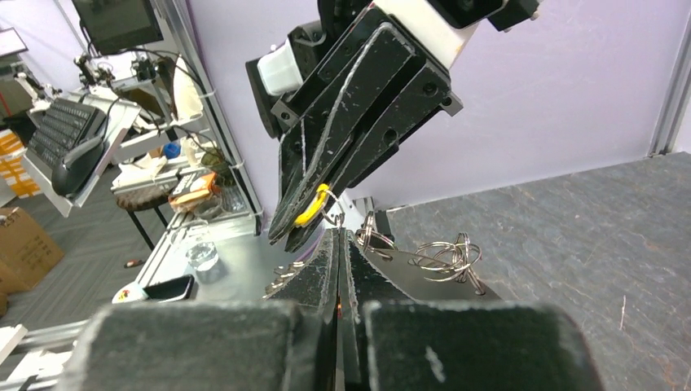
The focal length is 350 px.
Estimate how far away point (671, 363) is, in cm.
45.6
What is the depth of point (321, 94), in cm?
20.8
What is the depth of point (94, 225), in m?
2.90
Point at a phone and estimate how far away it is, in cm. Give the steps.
Position in the image: (173, 289)
Endpoints: (149, 298), (193, 284)
Span in the image = √((193 − 149)² + (298 − 284)²) = 46 px
Actual span ≈ 10.1 cm
Depth = focal length × actual span / span in the image = 350 × 10.1 / 46 = 76.8 cm
